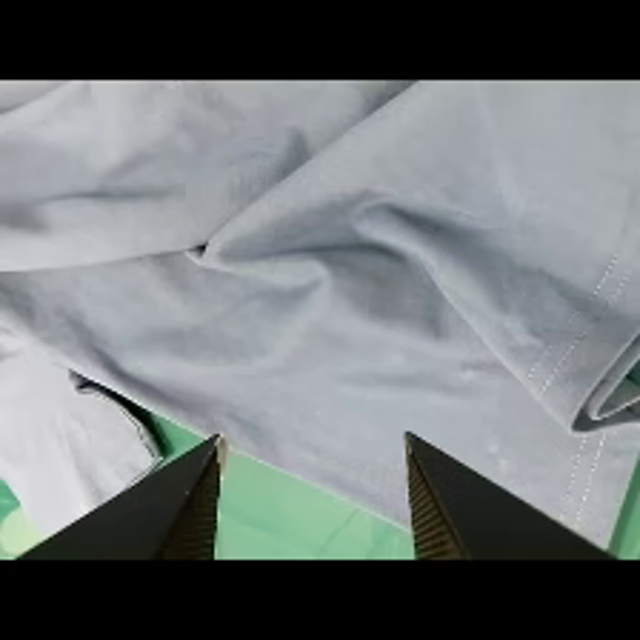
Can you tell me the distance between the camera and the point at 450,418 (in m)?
0.292

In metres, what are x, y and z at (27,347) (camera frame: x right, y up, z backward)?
(-0.167, 0.006, -0.436)

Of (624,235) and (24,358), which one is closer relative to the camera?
(624,235)

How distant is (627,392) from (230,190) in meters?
0.192

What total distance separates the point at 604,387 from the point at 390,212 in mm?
105

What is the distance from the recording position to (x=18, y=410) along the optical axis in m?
0.473

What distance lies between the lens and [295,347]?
0.321m

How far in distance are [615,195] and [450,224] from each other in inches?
2.29

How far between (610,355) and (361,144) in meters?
0.122

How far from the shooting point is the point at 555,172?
0.232 meters

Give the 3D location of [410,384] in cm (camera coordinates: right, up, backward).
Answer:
(5.9, -1.3, -29.4)

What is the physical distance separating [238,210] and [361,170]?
7.2 cm

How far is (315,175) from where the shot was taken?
0.905ft

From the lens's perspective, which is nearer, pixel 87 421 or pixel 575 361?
pixel 575 361

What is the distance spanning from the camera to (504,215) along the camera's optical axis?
0.817 ft

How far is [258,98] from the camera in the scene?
0.946 ft

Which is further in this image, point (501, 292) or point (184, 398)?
point (184, 398)

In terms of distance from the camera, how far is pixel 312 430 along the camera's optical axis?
1.096ft

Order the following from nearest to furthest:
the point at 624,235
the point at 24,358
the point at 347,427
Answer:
the point at 624,235 → the point at 347,427 → the point at 24,358

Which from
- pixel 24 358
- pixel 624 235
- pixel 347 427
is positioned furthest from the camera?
pixel 24 358

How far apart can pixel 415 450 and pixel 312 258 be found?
0.498 feet

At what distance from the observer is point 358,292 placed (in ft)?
0.939

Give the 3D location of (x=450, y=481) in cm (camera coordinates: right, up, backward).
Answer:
(3.5, -2.6, -13.3)
